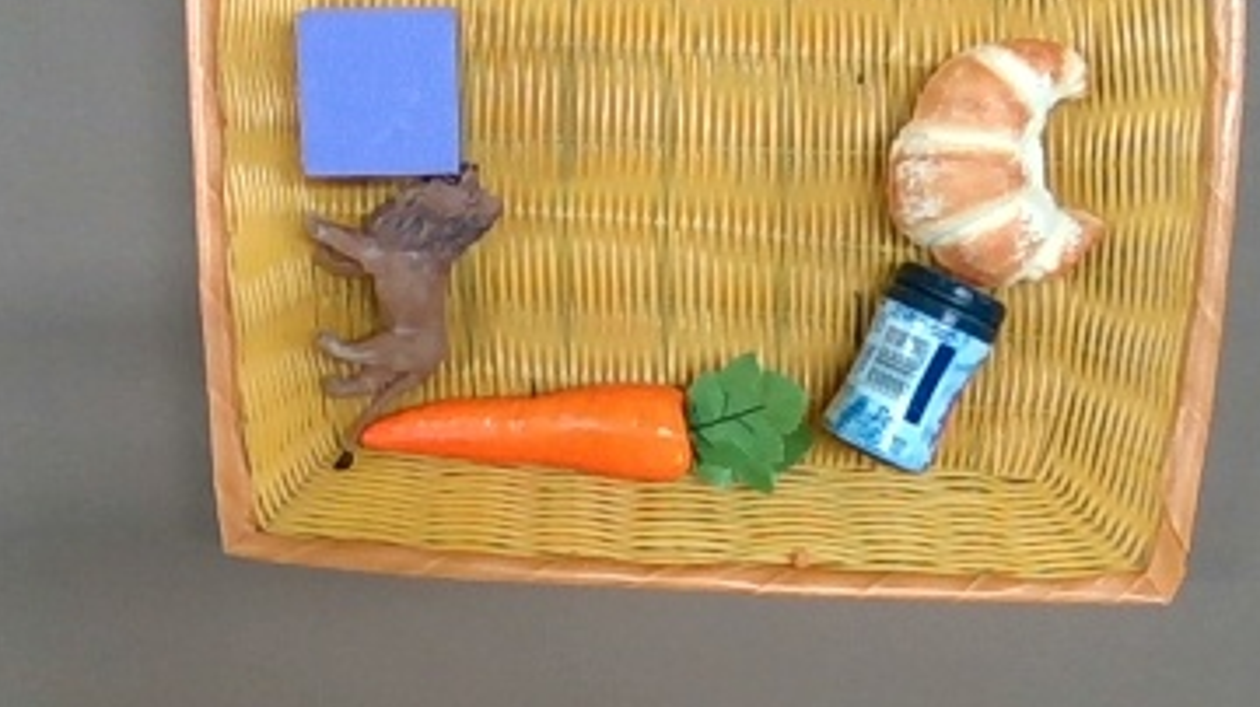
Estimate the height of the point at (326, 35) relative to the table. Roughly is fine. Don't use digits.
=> Seven centimetres.
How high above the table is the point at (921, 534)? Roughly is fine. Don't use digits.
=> Four centimetres.
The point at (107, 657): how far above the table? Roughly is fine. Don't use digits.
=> Zero centimetres.
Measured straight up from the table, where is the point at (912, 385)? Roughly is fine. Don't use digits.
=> Five centimetres.
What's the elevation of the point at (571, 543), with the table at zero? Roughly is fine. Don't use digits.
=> Five centimetres.
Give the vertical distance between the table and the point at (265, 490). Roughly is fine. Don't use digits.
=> Five centimetres.
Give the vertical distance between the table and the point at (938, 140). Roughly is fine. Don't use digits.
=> Four centimetres.
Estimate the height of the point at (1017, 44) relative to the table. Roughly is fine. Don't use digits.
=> Three centimetres.
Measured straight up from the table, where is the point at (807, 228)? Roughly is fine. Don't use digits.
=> Zero centimetres.
